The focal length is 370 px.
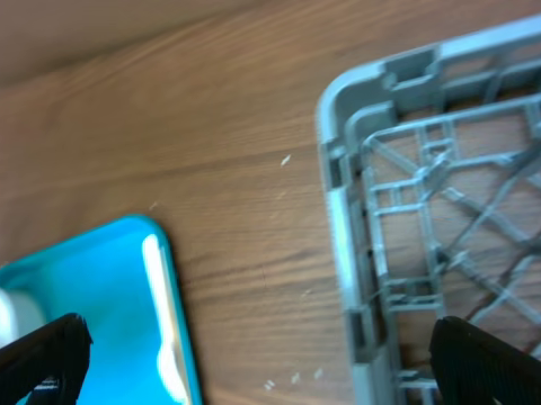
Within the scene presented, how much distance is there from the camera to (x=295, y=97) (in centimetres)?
33.6

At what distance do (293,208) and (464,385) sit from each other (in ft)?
0.80

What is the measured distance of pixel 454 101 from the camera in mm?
267

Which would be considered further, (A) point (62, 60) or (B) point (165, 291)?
(A) point (62, 60)

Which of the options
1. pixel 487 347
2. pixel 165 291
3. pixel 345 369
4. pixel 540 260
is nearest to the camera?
pixel 487 347

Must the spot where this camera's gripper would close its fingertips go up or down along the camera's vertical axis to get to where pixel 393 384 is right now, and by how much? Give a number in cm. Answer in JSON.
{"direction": "down", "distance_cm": 8.7}

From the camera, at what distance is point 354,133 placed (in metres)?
0.26

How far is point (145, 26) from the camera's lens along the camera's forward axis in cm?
39.8

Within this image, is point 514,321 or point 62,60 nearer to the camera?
point 514,321

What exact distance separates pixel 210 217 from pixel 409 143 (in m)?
0.19

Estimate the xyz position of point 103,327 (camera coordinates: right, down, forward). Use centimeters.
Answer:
(-18.0, 13.5, 38.8)

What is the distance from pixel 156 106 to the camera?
40.2 centimetres

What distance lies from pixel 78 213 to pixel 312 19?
13.24 inches

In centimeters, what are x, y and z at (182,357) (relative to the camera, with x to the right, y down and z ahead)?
(-8.1, 14.1, 33.1)

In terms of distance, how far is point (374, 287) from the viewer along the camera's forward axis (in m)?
0.28

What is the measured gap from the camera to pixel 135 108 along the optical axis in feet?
1.36

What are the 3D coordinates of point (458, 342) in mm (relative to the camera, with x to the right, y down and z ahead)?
(43, 32, 85)

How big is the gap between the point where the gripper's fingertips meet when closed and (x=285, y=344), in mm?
233

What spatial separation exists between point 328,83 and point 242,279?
0.19 metres

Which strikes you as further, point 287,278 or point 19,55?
point 19,55

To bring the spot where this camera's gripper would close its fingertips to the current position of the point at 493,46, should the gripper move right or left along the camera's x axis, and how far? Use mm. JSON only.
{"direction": "right", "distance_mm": 114}

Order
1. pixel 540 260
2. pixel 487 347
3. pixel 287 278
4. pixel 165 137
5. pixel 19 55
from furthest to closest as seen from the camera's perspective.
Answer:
pixel 19 55, pixel 165 137, pixel 287 278, pixel 540 260, pixel 487 347

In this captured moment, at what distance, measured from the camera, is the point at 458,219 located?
0.27m

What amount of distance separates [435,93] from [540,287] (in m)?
0.15

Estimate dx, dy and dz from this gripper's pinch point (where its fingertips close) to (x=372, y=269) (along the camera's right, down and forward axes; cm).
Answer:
(8.1, 1.7, 18.8)

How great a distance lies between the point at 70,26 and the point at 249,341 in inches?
15.13

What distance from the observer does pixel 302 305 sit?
30.9cm
